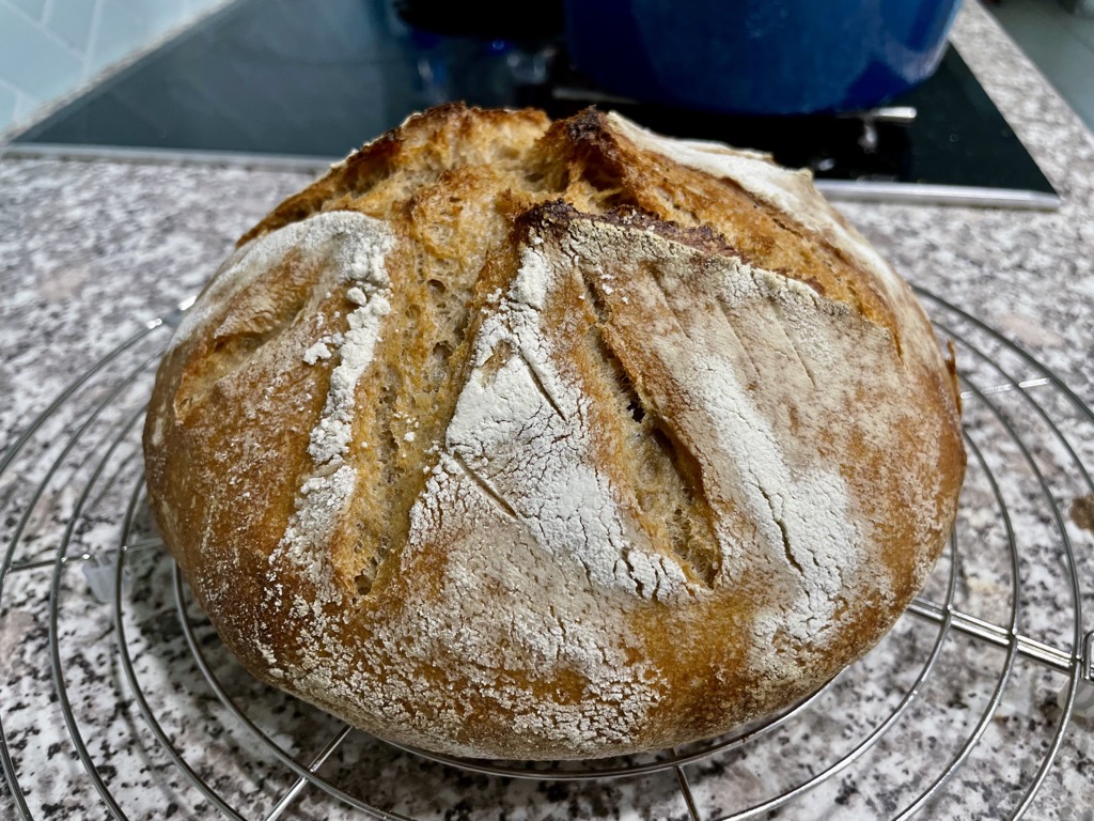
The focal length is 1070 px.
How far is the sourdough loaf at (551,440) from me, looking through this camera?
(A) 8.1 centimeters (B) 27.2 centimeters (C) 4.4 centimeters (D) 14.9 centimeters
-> B
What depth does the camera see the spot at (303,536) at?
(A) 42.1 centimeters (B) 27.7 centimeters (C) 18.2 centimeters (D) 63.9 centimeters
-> B
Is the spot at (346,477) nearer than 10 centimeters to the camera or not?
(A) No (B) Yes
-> A
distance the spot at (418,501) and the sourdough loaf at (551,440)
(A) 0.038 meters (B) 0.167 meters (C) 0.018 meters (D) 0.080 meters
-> A
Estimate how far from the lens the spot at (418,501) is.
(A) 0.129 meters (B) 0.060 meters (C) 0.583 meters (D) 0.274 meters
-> D
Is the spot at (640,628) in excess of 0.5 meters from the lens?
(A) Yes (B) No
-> B
